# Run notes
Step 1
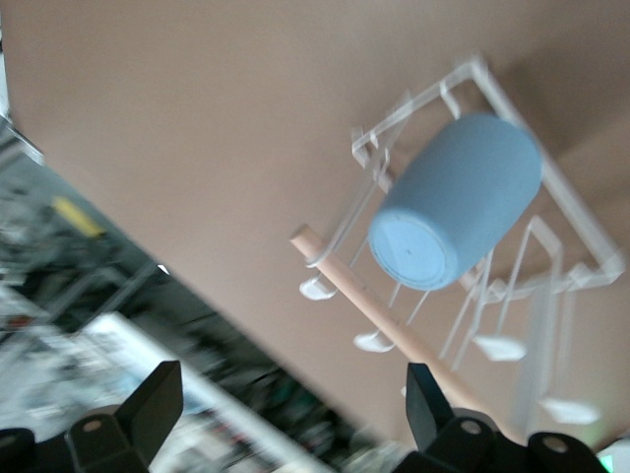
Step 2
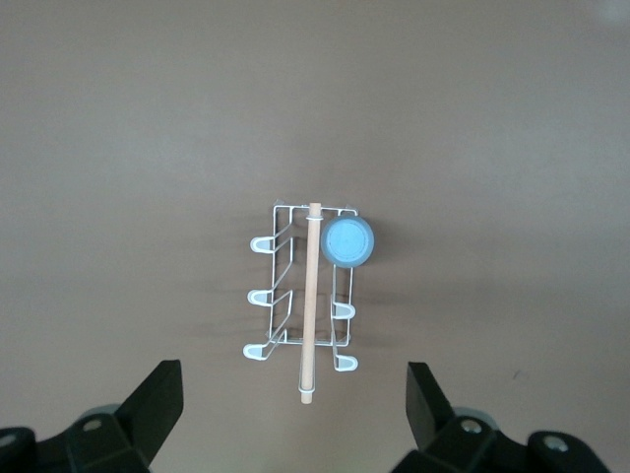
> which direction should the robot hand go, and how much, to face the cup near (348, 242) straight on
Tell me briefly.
47 mm to the right and 34 mm up.
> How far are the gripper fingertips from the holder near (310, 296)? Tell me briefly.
It measures 301 mm.
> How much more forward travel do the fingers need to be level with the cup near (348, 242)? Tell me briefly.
About 305 mm.
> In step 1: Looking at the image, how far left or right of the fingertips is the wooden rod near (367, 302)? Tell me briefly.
Approximately 39 mm to the right.
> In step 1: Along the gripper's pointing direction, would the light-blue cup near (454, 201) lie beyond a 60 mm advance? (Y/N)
N
